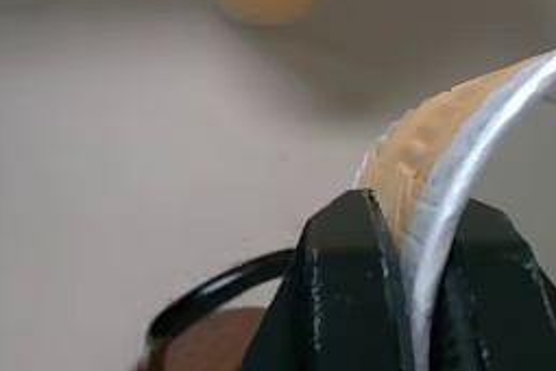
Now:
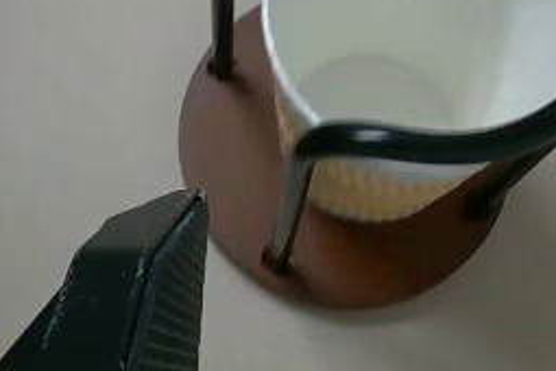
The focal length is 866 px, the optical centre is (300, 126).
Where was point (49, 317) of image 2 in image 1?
on the gripper
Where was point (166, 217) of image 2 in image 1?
on the gripper
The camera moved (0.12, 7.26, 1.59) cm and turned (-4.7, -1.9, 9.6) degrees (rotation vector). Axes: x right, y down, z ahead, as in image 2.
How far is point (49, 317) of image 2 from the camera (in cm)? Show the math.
Match in image 1: it moves with the camera, so can't triangulate
Depth by eye ≈ 7.1 cm
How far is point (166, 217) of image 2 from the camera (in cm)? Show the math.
Match in image 1: it moves with the camera, so can't triangulate
Depth by eye ≈ 8.9 cm
